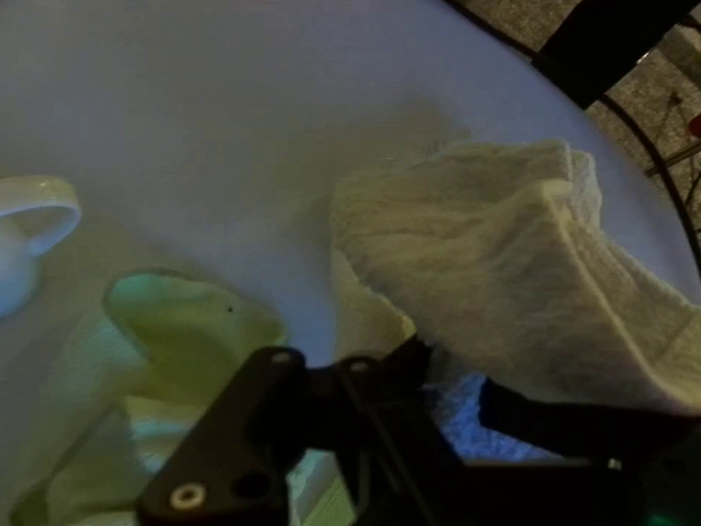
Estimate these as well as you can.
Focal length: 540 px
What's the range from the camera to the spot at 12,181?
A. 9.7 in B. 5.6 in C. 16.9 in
A
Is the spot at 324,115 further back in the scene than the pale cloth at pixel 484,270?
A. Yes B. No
A
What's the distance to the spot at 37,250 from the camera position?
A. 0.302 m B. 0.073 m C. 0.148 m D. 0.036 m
A
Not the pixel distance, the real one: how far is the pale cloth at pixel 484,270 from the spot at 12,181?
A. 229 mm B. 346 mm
A
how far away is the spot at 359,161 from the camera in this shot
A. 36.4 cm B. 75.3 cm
A
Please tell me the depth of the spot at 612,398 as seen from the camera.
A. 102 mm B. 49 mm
A
